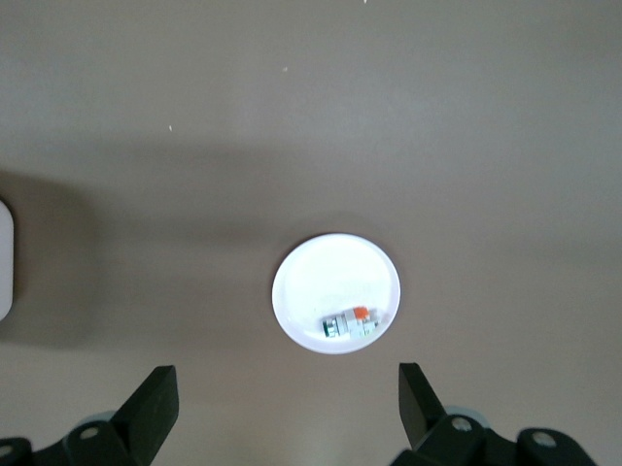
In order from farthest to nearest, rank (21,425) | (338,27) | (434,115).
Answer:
(21,425) → (434,115) → (338,27)

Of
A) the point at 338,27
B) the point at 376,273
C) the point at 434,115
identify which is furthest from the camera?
the point at 376,273

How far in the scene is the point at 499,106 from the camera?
503 mm

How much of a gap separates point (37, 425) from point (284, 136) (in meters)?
0.60

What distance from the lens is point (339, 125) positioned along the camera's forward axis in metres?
0.50

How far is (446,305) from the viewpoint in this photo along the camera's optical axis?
572mm

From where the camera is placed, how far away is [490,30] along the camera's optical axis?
47.9cm

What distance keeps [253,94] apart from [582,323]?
609mm

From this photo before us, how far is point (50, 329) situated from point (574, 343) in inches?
32.07

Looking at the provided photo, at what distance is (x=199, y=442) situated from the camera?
24.18 inches

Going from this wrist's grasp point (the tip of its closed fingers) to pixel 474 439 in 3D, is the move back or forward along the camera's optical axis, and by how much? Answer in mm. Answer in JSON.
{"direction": "back", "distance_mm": 66}

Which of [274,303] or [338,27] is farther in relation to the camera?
[274,303]

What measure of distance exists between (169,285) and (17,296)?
21.8cm

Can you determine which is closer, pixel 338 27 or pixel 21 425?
pixel 338 27

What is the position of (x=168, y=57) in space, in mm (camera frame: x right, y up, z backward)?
(-182, 223, -469)

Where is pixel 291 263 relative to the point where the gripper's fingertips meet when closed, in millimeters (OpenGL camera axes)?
(-21, 18, -373)

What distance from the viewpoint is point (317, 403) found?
606 millimetres

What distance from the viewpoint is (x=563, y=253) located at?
0.56 m

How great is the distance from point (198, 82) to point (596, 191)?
1.884ft

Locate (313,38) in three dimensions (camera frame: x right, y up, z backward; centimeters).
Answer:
(0.0, 24.8, -47.1)

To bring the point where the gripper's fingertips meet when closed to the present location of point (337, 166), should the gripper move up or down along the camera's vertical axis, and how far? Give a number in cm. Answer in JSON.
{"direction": "up", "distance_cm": 15.3}

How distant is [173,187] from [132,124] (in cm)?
9.5

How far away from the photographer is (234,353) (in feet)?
1.89

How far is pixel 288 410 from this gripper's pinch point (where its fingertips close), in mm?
498

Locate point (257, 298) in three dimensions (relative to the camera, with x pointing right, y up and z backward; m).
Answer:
(-0.083, -0.095, -0.556)

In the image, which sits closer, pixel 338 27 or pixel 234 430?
pixel 338 27

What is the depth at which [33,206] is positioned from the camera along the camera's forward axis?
507 millimetres
